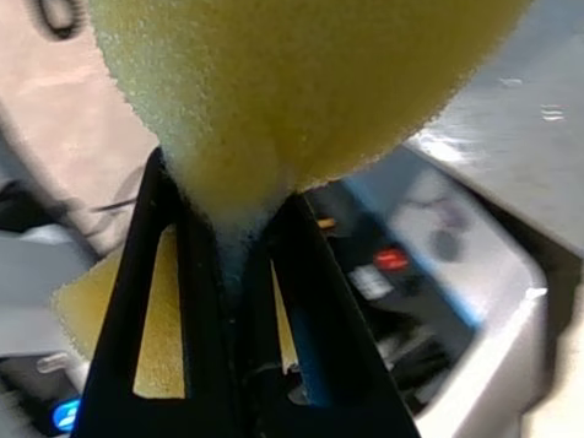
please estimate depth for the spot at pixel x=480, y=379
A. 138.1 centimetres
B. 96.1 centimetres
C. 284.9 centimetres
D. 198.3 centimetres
B.

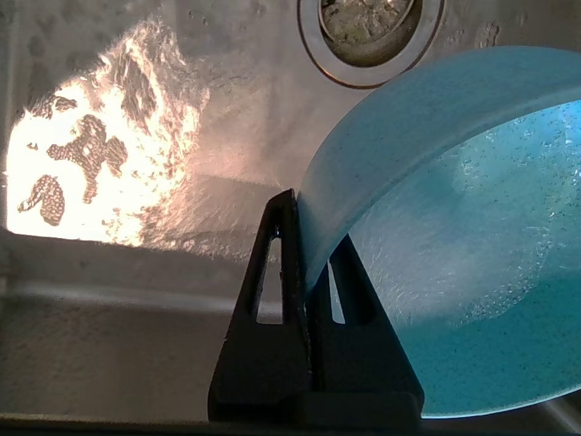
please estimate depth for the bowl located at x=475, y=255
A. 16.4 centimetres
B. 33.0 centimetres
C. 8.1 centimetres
A.

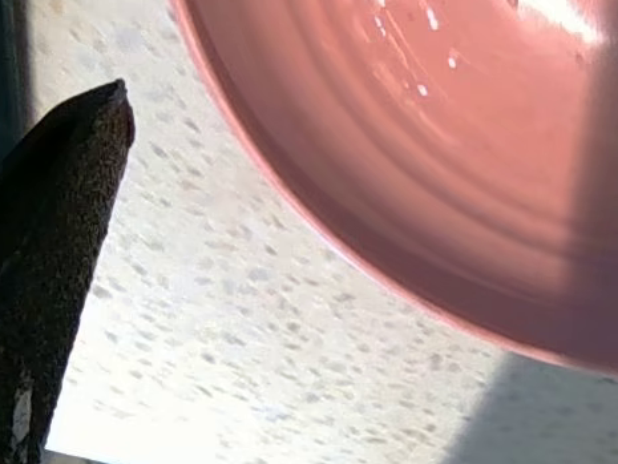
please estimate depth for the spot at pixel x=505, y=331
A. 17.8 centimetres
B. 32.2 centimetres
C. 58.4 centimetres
A.

